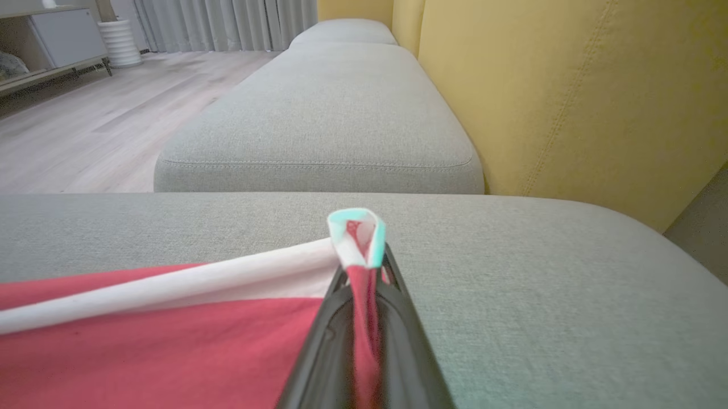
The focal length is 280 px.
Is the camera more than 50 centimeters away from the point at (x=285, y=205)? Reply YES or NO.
NO
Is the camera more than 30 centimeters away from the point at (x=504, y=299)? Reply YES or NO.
NO
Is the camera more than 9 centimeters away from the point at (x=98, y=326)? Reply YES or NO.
YES
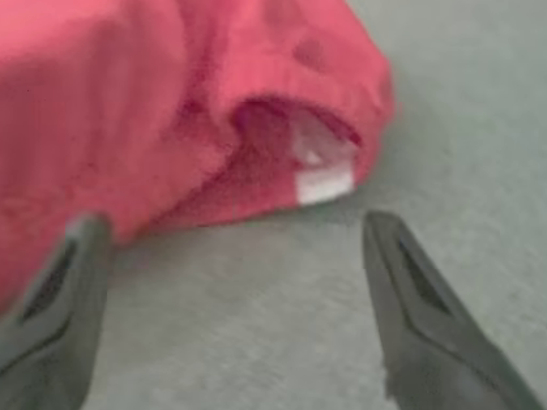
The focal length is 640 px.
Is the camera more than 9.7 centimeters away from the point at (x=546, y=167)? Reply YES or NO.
YES
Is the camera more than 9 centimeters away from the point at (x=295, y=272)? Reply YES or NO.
YES
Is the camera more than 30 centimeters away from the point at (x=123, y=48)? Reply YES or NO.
NO
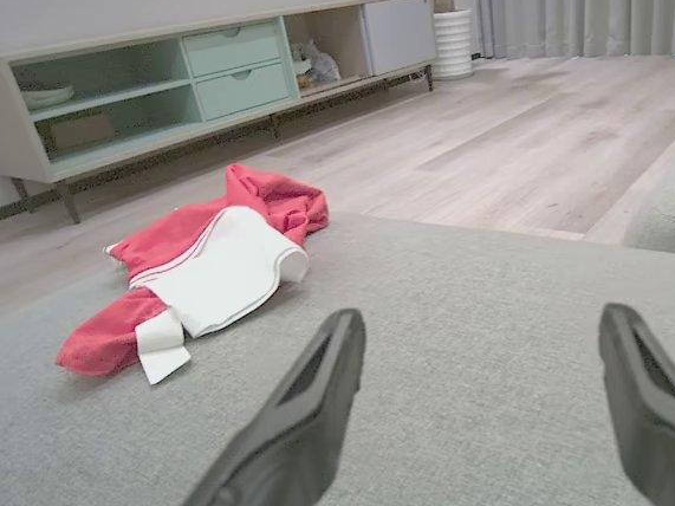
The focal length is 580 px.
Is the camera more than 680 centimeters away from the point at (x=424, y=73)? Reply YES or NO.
NO
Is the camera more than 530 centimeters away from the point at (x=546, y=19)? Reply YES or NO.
NO
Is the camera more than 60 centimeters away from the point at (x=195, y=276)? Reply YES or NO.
NO
